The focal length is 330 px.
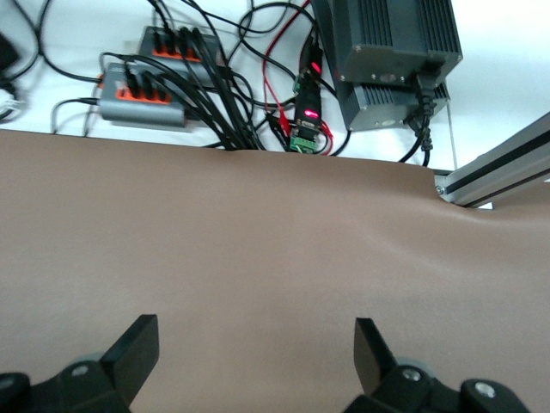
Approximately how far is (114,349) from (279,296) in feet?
0.801

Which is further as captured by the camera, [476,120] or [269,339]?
[476,120]

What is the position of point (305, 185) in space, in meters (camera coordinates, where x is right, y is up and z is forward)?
(0.032, 0.029, 0.389)

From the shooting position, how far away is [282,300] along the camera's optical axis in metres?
0.349

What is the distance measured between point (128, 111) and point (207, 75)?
3.94 inches

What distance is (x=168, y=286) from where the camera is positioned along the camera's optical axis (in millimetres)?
338

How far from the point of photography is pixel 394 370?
10.9 cm

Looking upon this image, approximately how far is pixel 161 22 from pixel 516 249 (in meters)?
0.530

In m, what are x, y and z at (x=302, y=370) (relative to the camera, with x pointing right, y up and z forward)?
(0.025, -0.161, 0.333)

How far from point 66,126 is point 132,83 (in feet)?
0.319

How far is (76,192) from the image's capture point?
354 millimetres

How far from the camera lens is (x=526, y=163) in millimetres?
292

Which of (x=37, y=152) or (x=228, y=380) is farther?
(x=37, y=152)

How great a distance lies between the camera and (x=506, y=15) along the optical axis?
53.1 centimetres

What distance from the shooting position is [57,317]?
31.7cm

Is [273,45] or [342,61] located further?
[273,45]

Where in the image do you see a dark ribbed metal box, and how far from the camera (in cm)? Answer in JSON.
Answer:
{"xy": [390, 61], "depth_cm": 36.7}

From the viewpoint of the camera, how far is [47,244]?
33.5cm
